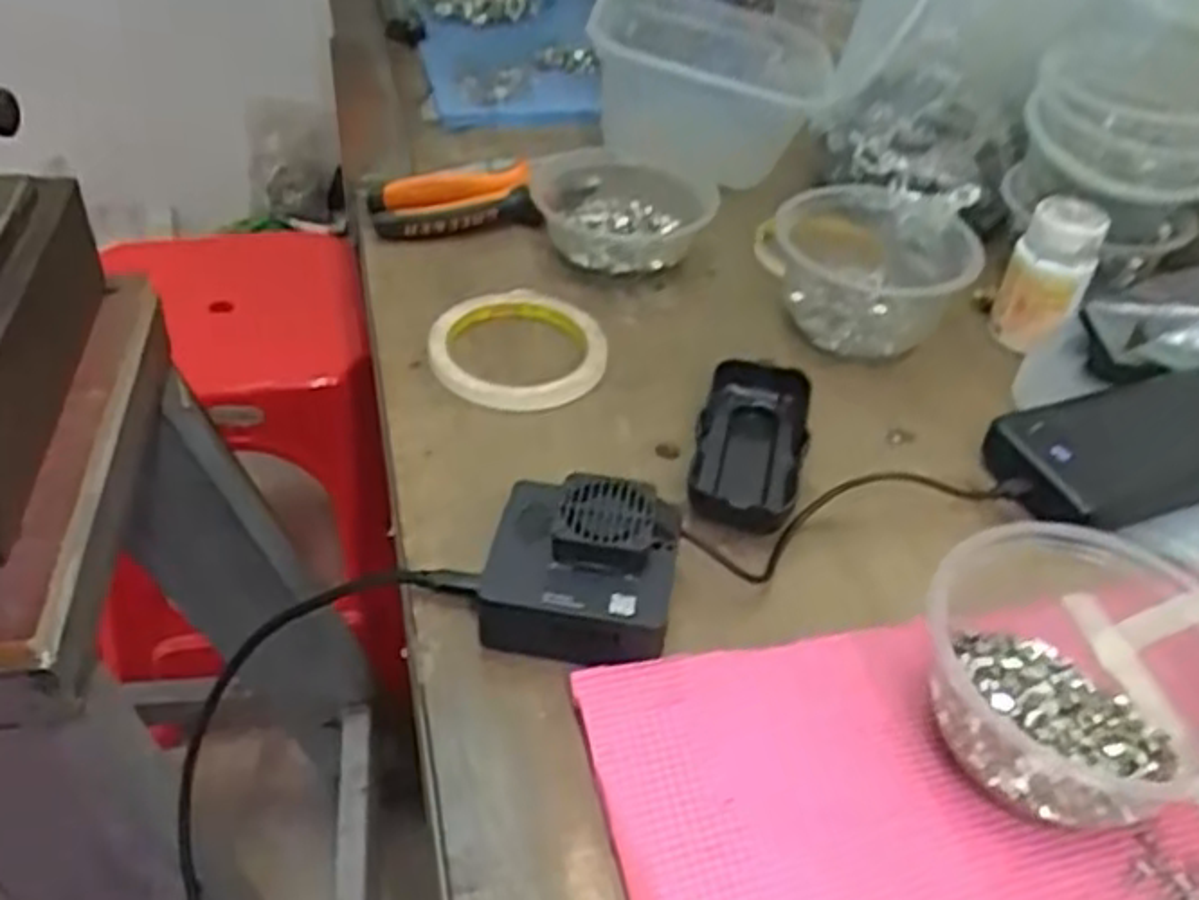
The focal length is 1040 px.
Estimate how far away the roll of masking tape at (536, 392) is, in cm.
58.2
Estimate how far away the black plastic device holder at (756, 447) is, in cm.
51.9
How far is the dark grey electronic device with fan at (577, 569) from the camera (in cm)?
44.0
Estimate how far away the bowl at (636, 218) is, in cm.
67.0
